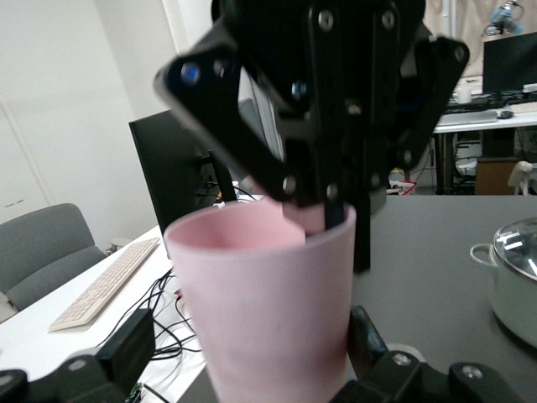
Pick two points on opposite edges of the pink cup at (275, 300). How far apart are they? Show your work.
Physical span ≈ 6.4 cm
Opposite edges: (185, 300), (350, 300)
Span in the image = 350 − 185 = 165 px
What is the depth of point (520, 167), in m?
1.699
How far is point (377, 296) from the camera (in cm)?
70.5
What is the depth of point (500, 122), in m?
1.829
